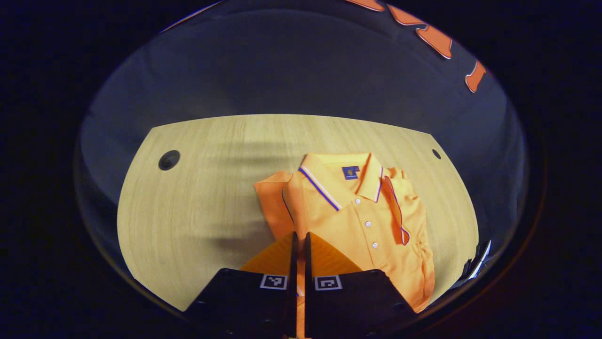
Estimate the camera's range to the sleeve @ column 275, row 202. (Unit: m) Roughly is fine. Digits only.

0.22

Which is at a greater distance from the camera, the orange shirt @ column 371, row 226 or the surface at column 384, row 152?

surface at column 384, row 152

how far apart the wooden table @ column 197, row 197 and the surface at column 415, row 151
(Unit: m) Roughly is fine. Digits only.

0.57

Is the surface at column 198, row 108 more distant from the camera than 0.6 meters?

No.

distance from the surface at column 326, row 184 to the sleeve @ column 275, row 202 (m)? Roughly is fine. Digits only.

0.09

